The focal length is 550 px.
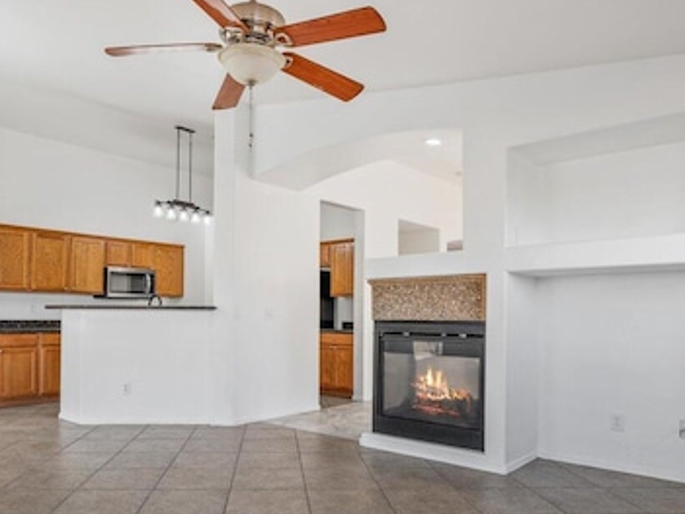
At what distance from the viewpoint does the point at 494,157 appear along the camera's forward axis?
4203mm

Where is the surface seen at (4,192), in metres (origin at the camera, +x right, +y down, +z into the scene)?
(-4.27, -0.79, 6.72)

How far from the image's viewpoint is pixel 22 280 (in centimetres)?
662

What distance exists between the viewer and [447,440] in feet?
13.4

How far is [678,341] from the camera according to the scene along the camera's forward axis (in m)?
3.90

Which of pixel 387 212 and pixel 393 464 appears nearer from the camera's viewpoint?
pixel 393 464

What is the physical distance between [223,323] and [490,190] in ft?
9.07

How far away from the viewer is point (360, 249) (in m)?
7.25

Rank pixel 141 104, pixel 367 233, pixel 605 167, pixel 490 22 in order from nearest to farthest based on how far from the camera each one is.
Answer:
pixel 490 22 < pixel 605 167 < pixel 141 104 < pixel 367 233

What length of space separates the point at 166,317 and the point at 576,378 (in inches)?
146

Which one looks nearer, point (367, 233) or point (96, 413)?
point (96, 413)

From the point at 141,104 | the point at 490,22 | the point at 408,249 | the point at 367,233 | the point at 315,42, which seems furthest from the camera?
the point at 408,249

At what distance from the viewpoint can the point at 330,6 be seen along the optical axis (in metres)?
3.61

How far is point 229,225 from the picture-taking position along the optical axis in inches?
214

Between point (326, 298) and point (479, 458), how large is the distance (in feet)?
14.4

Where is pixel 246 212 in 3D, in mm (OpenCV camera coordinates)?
(-983, -429, 5562)

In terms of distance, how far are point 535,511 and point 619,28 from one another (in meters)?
2.85

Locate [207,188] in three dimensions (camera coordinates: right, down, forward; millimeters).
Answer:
(-2241, -1084, 9044)

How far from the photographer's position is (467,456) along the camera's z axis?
13.1 feet

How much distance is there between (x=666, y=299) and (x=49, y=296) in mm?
7012

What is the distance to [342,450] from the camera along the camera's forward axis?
4343 millimetres

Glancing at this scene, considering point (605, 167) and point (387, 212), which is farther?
point (387, 212)

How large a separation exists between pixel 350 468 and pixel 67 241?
5305 mm
